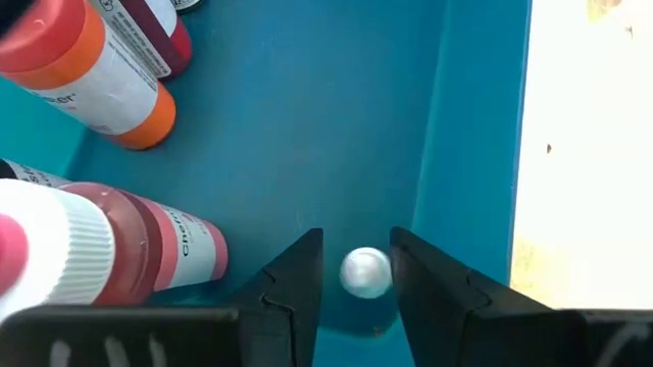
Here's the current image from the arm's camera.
Comparing how far the point at (74, 248) and the white cap at (364, 272) are from the camera, the nearer is the point at (74, 248).
From the lens, the point at (254, 331) is about 4.1 cm away.
Along the camera's viewing axis, the point at (598, 260) is 15.9 cm out.
The point at (383, 234) lies at roughly 15.8 cm from the camera.
The camera's distance to the point at (207, 36) comes out to 17.9 cm.
The Euclidean distance from the point at (270, 87) to the point at (74, 248) measures 13.3 cm.
The estimated distance from the white cap at (364, 272) to the point at (207, 36) is 15.2 cm.
